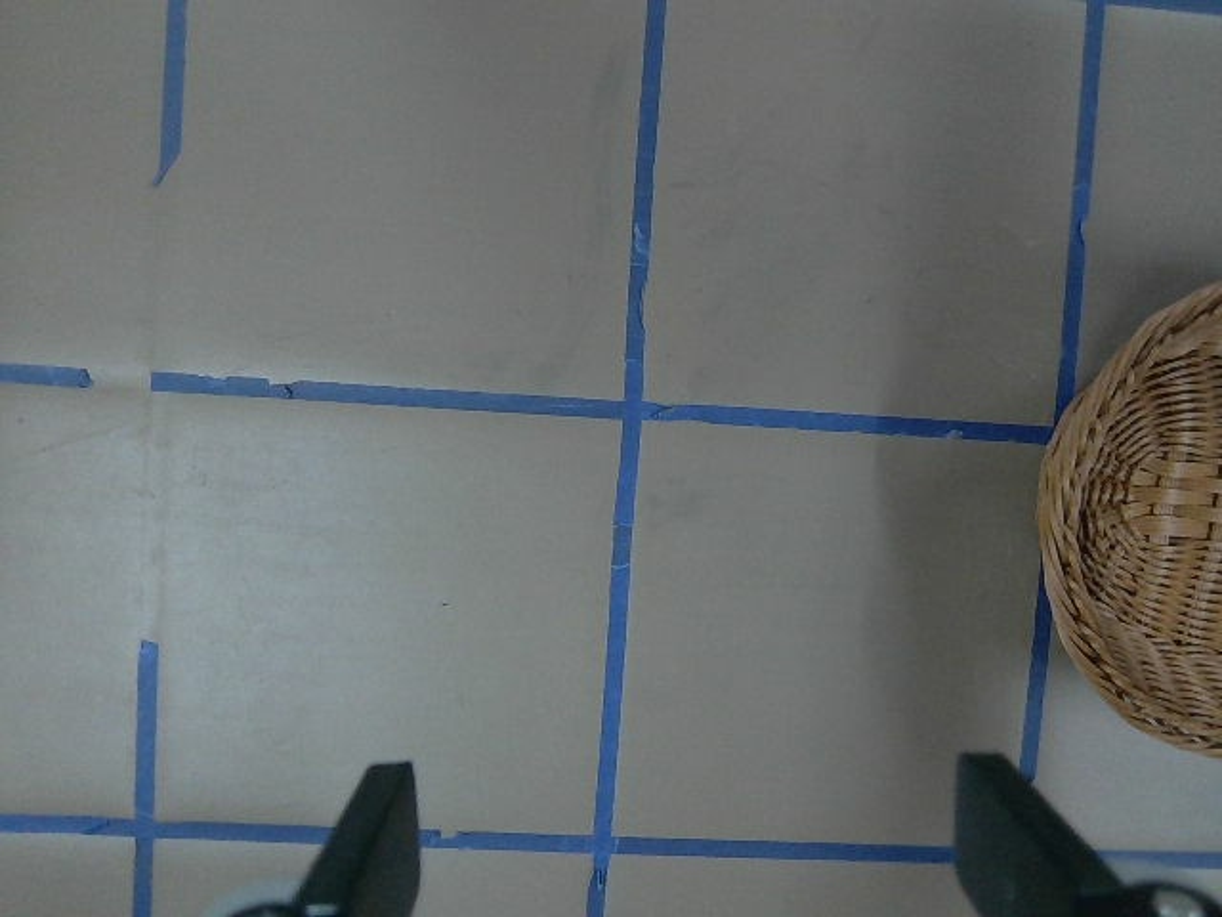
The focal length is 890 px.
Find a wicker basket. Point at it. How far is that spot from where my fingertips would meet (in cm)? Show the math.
Where the fingertips would meet: at (680, 778), depth ≈ 16.0 cm
Wicker basket: at (1131, 478), depth ≈ 47.6 cm
Ahead = object depth - fingertip depth = 47.6 - 16.0 = 31.6 cm
Right of the fingertips ≈ 26.6 cm
Down from the fingertips ≈ -4.7 cm
Distance = √(ahead² + right² + down²) = √(31.6² + 26.6² + (-4.7)²) = 41.6 cm
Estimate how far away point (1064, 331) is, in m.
0.485
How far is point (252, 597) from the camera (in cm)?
46.9
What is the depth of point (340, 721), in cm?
47.6
